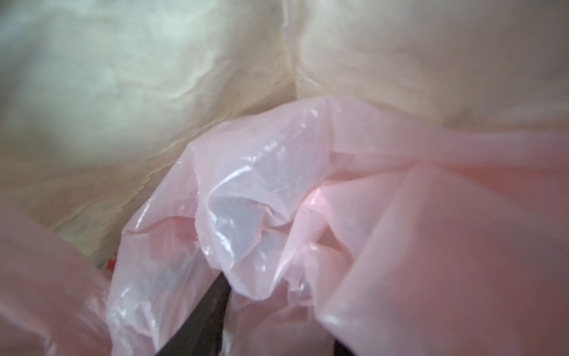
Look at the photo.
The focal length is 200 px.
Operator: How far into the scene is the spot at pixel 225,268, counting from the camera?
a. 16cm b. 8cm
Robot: b.
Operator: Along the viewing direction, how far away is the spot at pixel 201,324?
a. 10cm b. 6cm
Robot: b.
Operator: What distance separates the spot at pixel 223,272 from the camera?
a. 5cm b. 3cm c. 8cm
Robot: c.
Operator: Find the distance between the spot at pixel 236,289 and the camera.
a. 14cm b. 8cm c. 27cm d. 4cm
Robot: b.
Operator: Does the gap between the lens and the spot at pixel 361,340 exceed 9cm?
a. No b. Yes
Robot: a.
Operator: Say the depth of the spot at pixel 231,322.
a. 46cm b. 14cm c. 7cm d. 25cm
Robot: c.
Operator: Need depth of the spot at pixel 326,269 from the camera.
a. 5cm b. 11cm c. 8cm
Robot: c.
